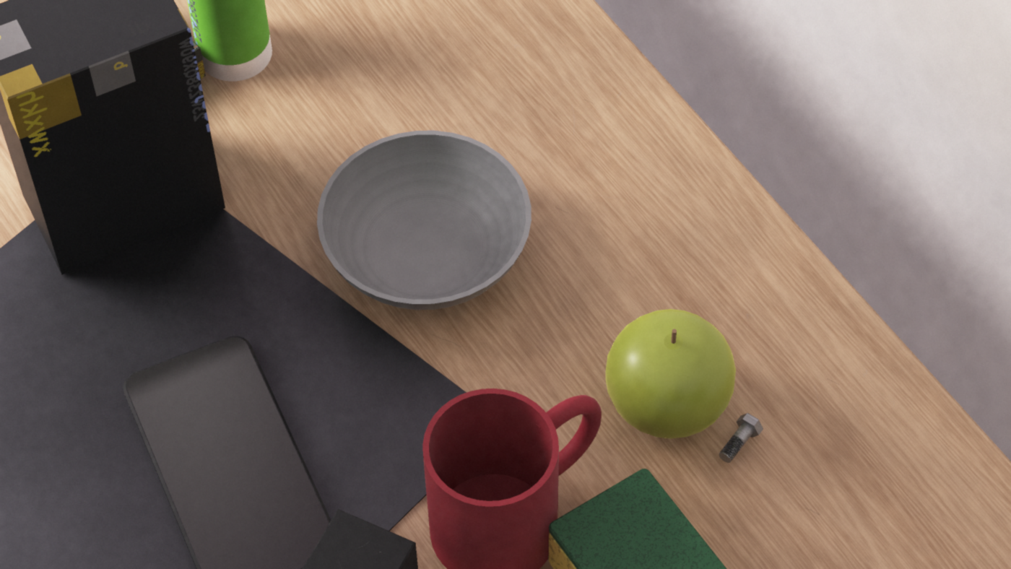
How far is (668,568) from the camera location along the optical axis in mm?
1116

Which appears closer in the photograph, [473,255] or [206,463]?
[206,463]

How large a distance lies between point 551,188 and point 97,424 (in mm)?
293

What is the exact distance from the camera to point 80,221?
1237 mm

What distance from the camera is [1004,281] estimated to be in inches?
53.08

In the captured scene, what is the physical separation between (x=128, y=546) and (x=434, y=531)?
0.534ft

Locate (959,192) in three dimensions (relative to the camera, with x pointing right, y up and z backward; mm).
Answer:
(272, 55, -1344)

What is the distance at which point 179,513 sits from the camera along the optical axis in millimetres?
1171

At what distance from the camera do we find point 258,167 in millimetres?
1310

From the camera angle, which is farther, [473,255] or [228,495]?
[473,255]

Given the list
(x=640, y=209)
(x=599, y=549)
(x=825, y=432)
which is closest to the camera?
(x=599, y=549)

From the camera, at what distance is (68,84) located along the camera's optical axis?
1.149m

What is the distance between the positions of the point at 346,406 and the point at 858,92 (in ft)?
1.308

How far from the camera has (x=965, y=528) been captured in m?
1.171

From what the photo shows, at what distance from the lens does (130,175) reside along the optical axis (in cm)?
122.8

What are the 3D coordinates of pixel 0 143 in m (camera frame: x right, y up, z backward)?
(-0.298, 0.083, -1.322)

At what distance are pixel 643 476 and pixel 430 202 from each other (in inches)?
9.21
